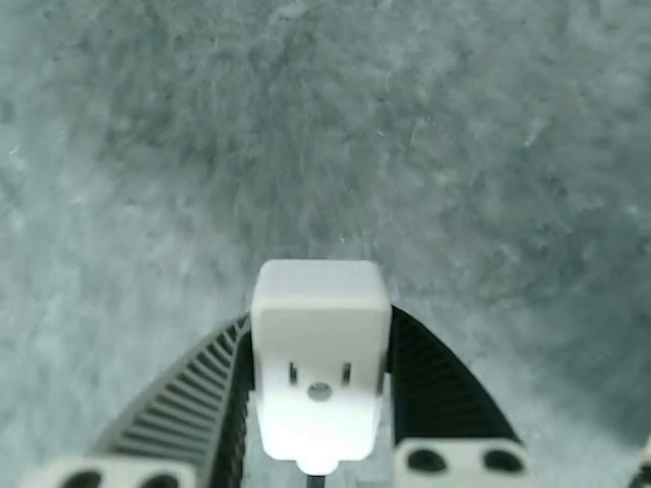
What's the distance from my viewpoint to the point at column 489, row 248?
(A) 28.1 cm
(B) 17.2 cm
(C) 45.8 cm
(B)
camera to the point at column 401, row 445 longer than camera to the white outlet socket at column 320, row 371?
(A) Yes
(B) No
(B)
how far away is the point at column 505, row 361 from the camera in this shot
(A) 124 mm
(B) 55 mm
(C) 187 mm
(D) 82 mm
(C)
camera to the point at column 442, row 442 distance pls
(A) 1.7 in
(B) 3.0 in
(B)
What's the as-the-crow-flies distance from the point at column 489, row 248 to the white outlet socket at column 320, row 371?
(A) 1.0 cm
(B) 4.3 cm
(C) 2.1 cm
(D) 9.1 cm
(D)
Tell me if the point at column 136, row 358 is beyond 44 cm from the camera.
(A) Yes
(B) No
(B)
